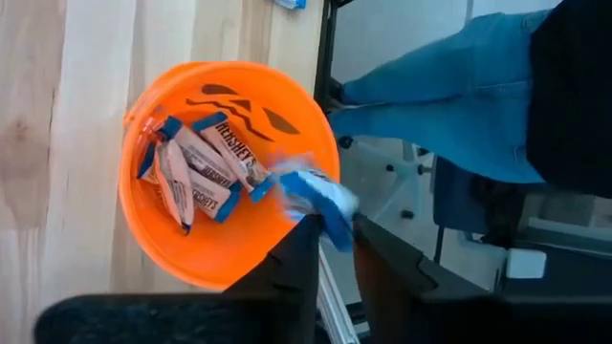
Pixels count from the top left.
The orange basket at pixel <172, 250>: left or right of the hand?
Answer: Left, judging by the image.
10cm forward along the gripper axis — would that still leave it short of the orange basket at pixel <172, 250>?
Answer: No.
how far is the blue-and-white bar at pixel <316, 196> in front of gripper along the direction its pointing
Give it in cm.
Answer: Roughly 0.8cm.
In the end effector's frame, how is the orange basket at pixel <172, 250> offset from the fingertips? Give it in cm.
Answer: It's 9.5cm left, 5.4cm down and 6.6cm forward in the gripper's frame.
